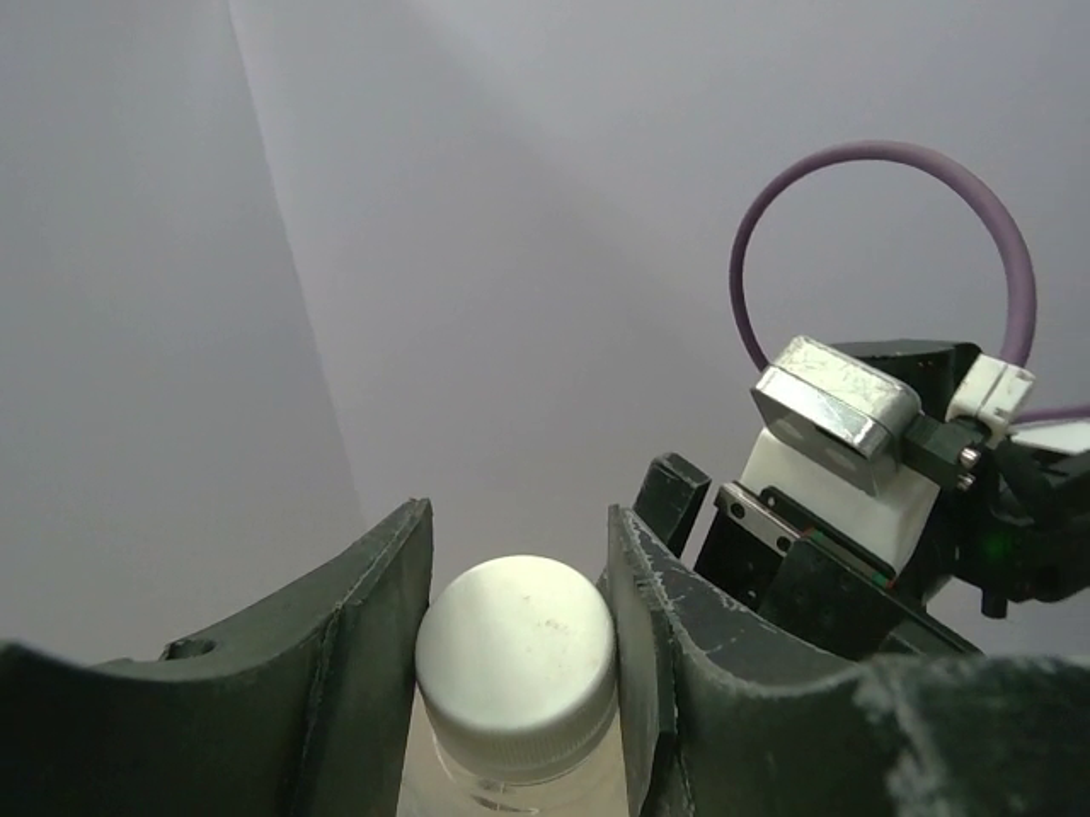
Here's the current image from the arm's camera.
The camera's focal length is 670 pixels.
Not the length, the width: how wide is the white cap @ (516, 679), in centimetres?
3.6 cm
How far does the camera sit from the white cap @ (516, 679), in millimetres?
120 mm
